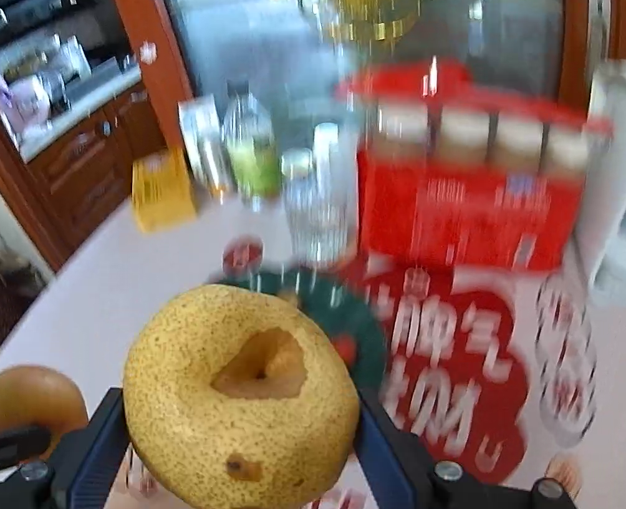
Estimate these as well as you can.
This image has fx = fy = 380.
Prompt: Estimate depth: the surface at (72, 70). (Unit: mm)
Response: The surface at (72, 70) appears at a camera distance of 1247 millimetres.

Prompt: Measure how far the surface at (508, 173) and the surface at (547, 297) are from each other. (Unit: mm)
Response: The actual distance between the surface at (508, 173) and the surface at (547, 297) is close to 179 millimetres.

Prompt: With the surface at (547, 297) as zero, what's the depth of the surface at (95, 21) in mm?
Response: The difference in camera distance, the surface at (95, 21) minus the surface at (547, 297), is 1226 millimetres.

